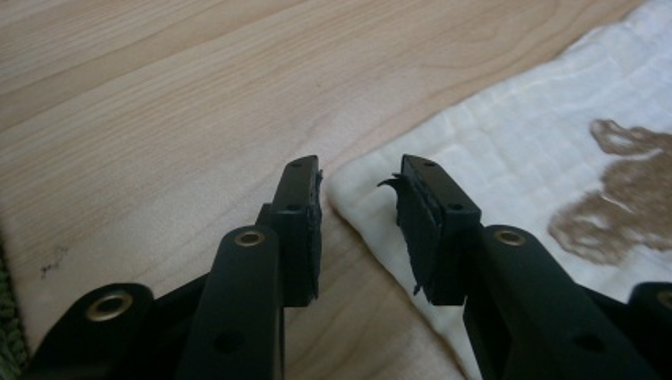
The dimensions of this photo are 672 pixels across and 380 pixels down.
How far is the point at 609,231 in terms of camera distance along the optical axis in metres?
0.12

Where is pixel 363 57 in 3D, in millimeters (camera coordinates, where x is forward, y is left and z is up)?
(139, -11, 54)

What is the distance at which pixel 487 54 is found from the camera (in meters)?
0.14

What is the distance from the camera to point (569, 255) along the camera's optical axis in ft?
0.38

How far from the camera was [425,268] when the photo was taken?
83 millimetres

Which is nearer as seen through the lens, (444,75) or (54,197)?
(54,197)

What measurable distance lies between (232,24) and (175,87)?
0.04m

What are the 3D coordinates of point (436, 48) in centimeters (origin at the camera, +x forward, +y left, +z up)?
(14.2, -4.2, 5.9)

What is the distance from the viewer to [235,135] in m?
0.13

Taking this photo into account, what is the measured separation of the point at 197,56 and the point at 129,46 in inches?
1.11

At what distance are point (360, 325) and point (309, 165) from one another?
0.05 m

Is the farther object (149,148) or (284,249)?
(149,148)

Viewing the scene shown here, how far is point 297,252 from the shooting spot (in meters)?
0.08

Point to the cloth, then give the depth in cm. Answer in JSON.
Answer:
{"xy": [515, 143], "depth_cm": 12.8}

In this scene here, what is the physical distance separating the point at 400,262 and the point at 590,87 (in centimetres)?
10.8

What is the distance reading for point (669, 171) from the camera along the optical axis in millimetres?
127

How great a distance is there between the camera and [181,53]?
0.14m

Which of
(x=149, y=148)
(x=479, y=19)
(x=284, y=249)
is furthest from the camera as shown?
(x=479, y=19)
